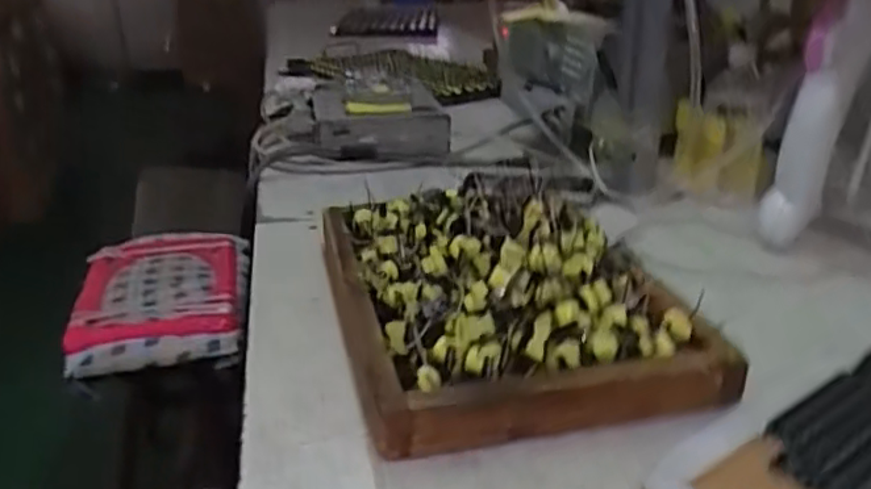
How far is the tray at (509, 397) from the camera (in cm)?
58.3
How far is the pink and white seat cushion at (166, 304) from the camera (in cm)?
119.8
